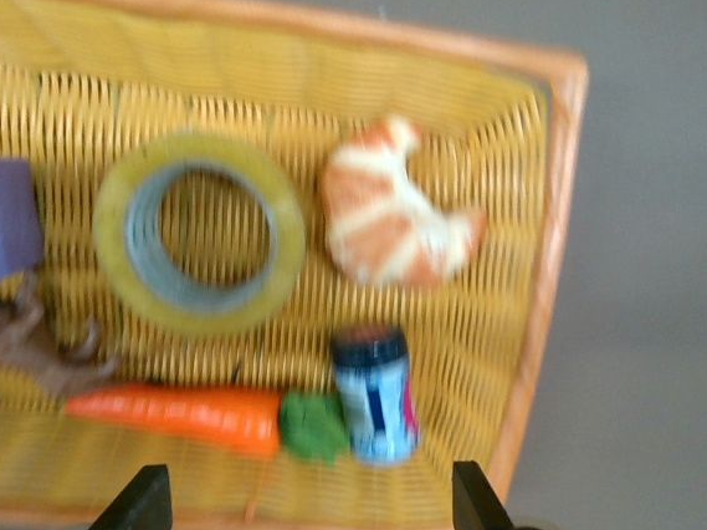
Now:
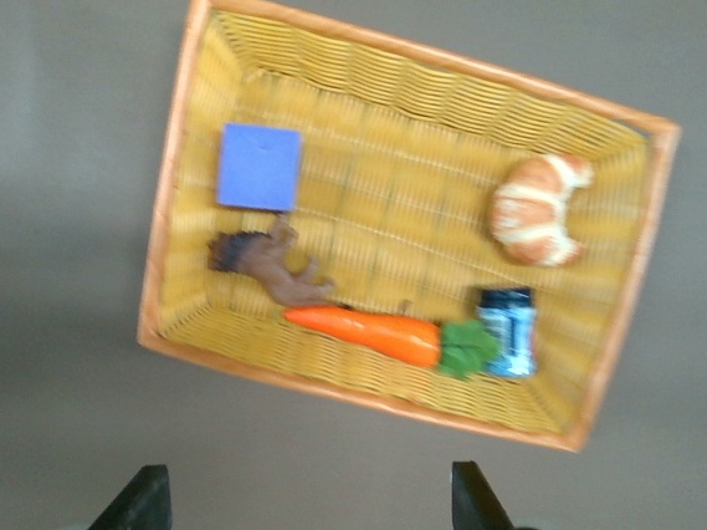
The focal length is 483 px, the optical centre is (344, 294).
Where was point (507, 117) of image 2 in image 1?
[322, 80]
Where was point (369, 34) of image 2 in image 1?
out of view
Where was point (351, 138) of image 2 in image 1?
[106, 141]
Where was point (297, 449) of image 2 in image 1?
out of view
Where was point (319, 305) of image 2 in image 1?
[112, 388]
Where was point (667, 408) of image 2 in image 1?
[619, 444]
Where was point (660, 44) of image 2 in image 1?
out of view
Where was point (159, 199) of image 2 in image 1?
out of view
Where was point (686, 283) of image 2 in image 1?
[632, 279]
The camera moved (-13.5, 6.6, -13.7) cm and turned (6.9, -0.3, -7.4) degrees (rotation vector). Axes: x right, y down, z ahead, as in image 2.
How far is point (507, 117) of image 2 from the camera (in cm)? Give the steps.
Same point in image 1: (322, 80)
Lens distortion: small
Without the rotation = (322, 80) rotated by (-6.9, 0.3, 7.4) degrees = (348, 145)
Shift in x = 348 - 507 = -159 px
Pixels from centre = 348 - 344 = 4 px
Depth = (focal length * move right - pixels from centre * move ahead) / shift = (483 * (-13.5) - 4 * (-13.7)) / (-159) = (-6520.5 - (-54.8)) / (-159) = -6465.7 / (-159) = 40.7 cm
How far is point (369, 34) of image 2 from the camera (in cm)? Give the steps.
Same point in image 1: out of view, so can't triangulate
Depth ≈ 35.8 cm
